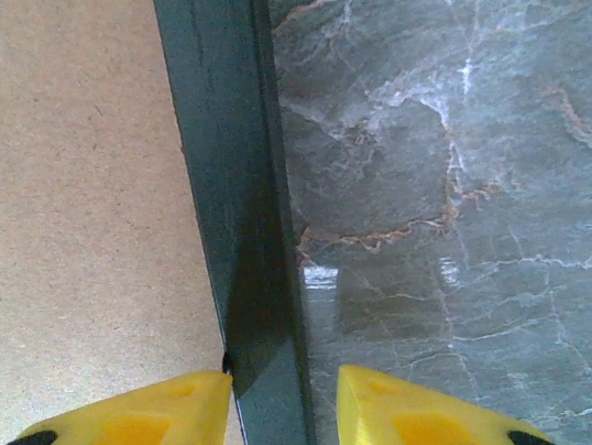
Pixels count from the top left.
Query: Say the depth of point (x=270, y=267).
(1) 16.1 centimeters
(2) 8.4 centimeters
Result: (2) 8.4 centimeters
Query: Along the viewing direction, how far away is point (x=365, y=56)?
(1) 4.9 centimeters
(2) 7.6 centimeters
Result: (2) 7.6 centimeters
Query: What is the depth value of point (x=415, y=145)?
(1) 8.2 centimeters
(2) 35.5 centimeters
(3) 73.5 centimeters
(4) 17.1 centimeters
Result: (1) 8.2 centimeters
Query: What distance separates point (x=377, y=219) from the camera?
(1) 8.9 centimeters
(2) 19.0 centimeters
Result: (1) 8.9 centimeters
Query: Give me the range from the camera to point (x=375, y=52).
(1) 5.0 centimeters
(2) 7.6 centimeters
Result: (2) 7.6 centimeters
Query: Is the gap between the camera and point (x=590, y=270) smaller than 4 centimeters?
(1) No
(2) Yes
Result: (1) No
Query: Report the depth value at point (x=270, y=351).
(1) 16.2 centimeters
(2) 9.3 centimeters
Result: (2) 9.3 centimeters
